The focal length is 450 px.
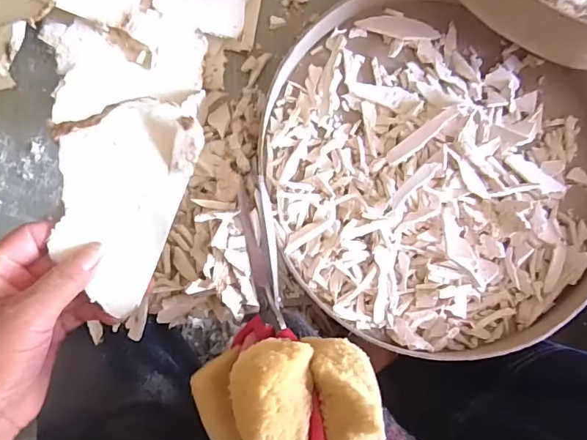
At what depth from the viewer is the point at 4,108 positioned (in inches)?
15.25

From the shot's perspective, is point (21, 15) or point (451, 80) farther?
point (451, 80)

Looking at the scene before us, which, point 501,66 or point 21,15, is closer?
point 21,15

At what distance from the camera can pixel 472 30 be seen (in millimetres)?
405

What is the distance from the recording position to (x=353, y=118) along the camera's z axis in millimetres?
390

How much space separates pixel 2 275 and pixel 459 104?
35.1 cm

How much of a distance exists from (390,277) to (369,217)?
5.2 centimetres

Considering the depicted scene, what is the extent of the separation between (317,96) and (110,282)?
0.729ft

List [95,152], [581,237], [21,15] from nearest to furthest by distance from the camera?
[95,152]
[21,15]
[581,237]

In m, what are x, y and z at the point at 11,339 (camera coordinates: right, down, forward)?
(-0.147, 0.063, 0.236)

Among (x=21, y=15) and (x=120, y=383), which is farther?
(x=120, y=383)

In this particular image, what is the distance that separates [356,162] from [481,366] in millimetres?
228

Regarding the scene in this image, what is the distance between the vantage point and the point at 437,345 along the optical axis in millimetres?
360

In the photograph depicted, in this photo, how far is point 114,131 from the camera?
11.36 inches

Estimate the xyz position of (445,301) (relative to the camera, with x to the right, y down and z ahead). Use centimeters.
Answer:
(12.5, 6.7, 36.1)

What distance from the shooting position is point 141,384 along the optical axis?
41.6cm

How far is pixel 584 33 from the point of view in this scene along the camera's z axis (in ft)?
1.067

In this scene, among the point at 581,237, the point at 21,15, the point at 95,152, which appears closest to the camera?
the point at 95,152

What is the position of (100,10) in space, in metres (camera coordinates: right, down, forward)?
(-0.145, -0.157, 0.356)

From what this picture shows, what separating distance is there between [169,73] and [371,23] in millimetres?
176

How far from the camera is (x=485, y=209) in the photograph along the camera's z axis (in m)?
0.378

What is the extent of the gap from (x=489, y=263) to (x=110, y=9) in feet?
1.189

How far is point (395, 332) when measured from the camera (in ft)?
1.183
